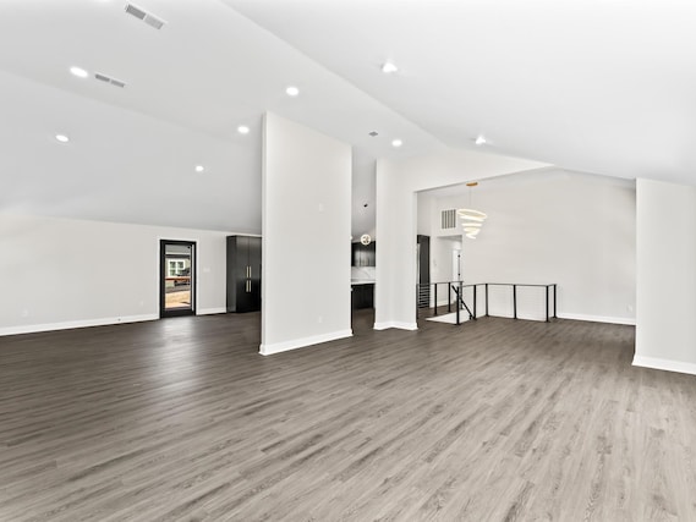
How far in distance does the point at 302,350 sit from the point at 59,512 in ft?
11.6

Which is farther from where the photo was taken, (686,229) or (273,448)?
(686,229)

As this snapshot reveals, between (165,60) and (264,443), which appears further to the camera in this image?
(165,60)

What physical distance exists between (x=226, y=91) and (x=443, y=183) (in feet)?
13.5

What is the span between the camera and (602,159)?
3743 mm

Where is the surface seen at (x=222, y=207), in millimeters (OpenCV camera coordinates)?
(-3005, -1285, 8302)

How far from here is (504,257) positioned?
9040mm

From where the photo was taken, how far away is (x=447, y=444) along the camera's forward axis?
2.46 meters

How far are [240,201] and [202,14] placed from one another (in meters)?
5.46

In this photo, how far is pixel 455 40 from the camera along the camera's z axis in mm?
2020

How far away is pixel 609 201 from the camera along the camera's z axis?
7.68 m

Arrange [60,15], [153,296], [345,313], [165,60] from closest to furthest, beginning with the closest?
[60,15] → [165,60] → [345,313] → [153,296]

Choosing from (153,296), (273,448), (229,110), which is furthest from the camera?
(153,296)

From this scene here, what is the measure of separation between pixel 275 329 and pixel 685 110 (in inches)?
185

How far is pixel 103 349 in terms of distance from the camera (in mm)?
5382

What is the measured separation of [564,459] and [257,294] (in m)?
8.61

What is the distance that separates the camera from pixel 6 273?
6488mm

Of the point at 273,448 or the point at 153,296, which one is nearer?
the point at 273,448

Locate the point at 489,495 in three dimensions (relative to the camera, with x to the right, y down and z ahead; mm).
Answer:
(779, 1290, 1910)

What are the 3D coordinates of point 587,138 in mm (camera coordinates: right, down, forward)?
(2139, -1092, 3099)

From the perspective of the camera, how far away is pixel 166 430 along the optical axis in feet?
8.71

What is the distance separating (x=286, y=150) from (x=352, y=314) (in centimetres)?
500

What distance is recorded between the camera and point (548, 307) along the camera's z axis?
836 cm
